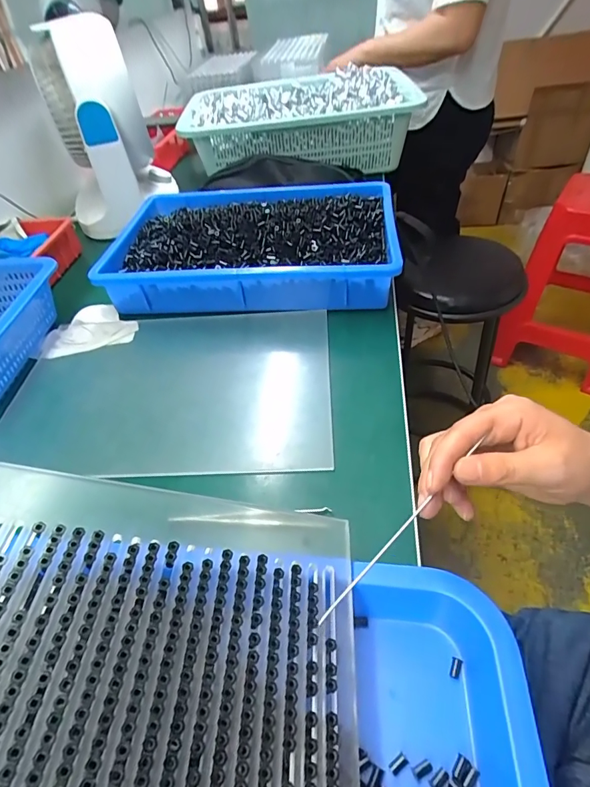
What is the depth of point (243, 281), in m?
0.55
